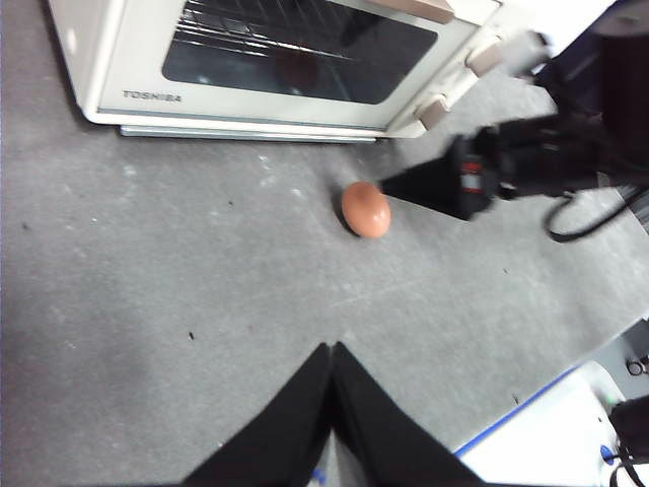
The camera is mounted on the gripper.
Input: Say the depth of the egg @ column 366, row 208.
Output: 43.4 centimetres
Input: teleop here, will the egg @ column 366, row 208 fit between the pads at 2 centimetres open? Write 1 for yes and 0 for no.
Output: 0
